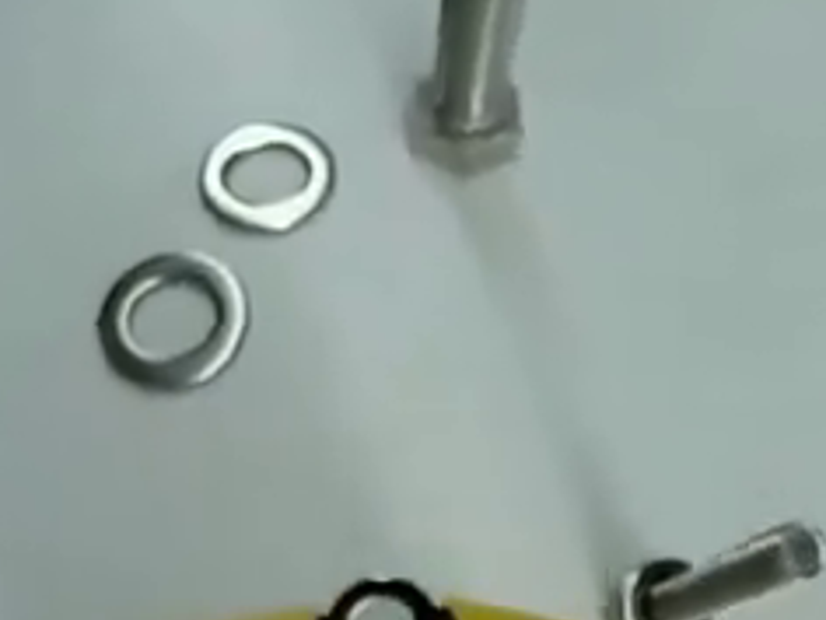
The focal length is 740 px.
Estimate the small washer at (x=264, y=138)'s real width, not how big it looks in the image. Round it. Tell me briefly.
It's about 4 cm across.

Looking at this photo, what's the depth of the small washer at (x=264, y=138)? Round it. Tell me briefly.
Around 20 cm.

